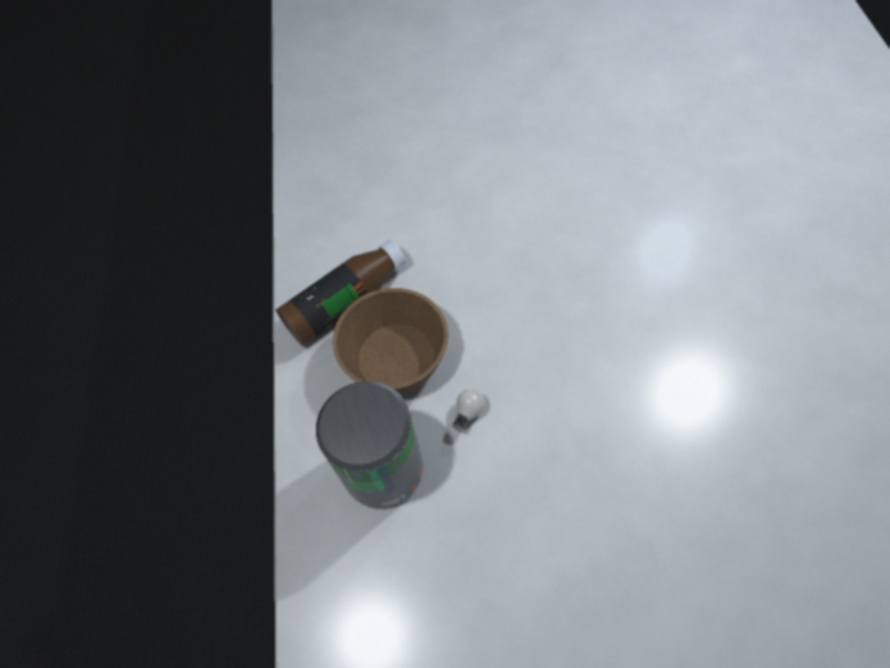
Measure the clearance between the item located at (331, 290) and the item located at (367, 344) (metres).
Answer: 0.015
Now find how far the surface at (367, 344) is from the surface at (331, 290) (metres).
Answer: 0.064
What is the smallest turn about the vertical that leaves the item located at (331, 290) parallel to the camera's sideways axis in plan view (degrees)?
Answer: 40
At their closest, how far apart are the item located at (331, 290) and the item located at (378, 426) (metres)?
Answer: 0.108
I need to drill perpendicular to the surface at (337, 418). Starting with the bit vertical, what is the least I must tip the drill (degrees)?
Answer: 0
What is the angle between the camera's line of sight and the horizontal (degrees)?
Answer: 60
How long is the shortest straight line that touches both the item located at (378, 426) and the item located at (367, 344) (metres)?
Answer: 0.021
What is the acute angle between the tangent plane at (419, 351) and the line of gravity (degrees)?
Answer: 90
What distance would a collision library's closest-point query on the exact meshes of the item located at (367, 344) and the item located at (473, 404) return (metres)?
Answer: 0.031
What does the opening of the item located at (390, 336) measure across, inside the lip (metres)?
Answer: 0.100
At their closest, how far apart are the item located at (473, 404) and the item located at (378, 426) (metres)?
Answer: 0.035
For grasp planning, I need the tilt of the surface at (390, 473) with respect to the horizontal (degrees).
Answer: 90
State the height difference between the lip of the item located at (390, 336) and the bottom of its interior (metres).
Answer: 0.041
